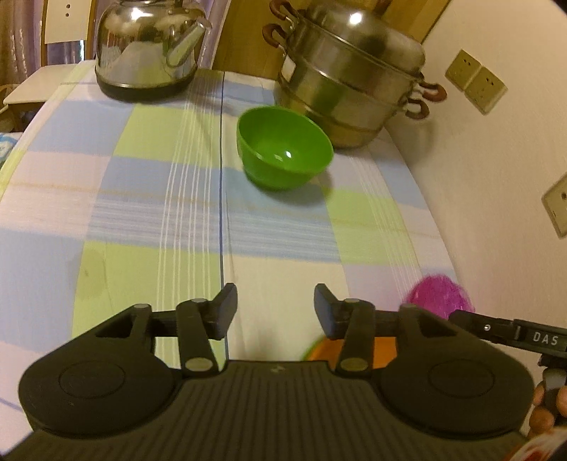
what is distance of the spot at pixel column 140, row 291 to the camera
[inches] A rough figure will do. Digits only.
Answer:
10
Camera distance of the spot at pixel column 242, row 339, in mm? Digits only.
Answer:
272
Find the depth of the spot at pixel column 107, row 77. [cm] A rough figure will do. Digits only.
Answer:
36
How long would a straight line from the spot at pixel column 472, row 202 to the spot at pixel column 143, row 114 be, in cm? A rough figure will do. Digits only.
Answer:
67
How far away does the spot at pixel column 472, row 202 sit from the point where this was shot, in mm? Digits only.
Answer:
438
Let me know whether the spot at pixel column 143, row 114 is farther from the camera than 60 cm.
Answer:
No
